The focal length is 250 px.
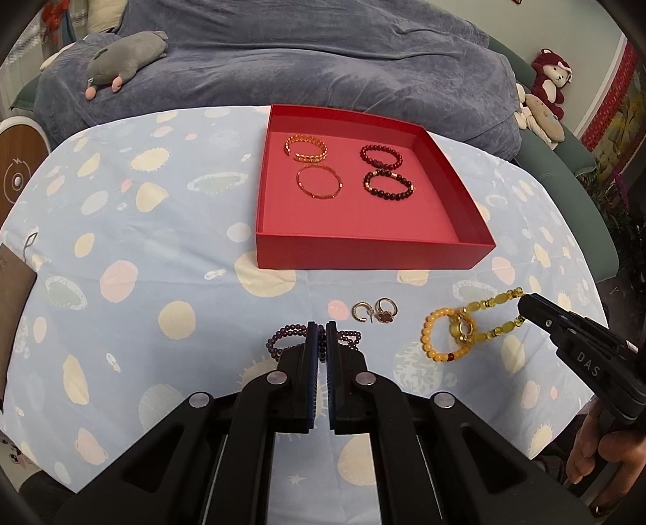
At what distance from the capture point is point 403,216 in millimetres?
290

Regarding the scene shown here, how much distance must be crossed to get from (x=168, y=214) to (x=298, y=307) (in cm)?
17.2

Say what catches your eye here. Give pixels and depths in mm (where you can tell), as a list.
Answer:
- yellow-green bead bracelet [496,320]
- purple bead necklace [288,337]
- grey plush toy [124,56]
- red tray [371,255]: 217 mm
- yellow bead bracelet [438,338]
- blue-covered bed [301,54]: 752 mm

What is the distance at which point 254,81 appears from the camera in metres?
0.64

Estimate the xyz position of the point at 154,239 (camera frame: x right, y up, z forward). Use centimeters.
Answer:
(-16.9, 2.3, 21.4)

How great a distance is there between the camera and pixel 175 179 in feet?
0.86

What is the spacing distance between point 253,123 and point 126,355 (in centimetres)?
36.2

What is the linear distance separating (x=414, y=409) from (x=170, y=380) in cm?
17.8

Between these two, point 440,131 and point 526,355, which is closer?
point 526,355

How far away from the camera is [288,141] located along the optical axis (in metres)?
0.32

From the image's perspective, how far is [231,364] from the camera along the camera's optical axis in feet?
0.57

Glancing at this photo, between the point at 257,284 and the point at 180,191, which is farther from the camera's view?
the point at 180,191

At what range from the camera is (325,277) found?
0.751 ft

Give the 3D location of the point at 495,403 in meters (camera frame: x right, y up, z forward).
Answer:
(0.178, -0.144, 0.185)

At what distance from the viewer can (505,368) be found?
0.21 m

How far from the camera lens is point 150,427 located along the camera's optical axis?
0.425 feet

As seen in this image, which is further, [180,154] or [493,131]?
[493,131]

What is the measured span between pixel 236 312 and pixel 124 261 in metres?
0.13
